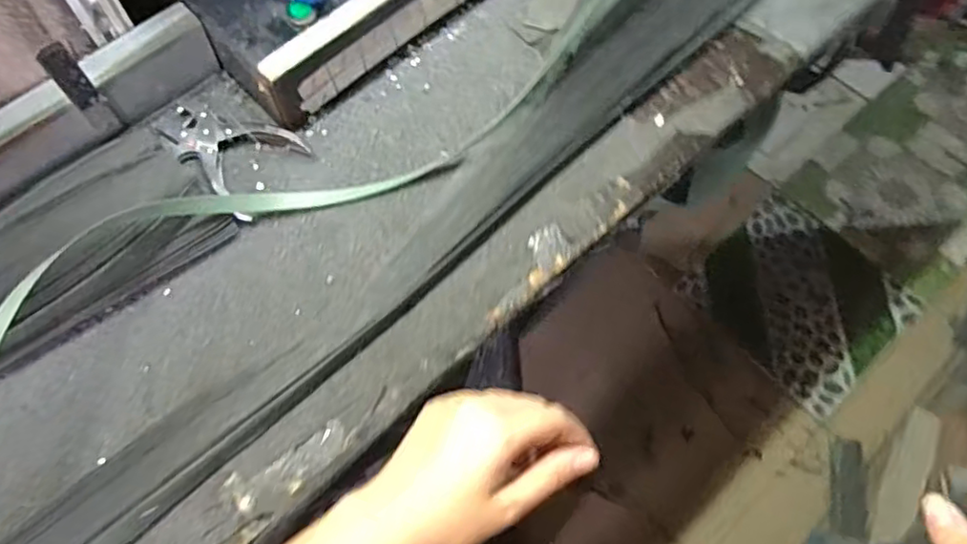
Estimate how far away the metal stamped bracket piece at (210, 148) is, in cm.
64.8
